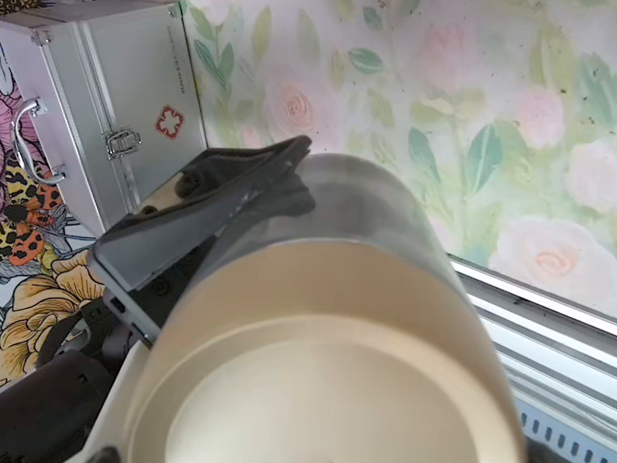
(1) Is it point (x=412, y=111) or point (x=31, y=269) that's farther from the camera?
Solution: point (x=31, y=269)
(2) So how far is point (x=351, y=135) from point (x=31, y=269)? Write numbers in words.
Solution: fifty-three centimetres
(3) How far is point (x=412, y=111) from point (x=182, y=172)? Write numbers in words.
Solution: twenty-three centimetres
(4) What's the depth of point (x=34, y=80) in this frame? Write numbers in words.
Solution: forty-nine centimetres
